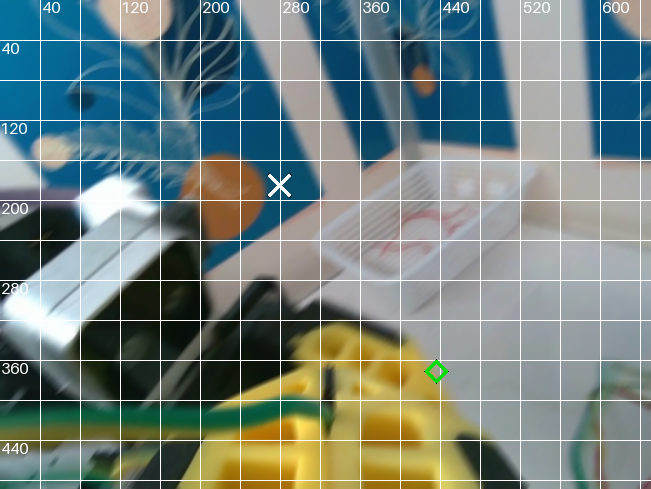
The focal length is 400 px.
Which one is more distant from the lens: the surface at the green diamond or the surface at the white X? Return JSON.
{"answer": "surface at the white X"}

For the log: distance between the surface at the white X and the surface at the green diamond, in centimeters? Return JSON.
{"answer_cm": 45.3}

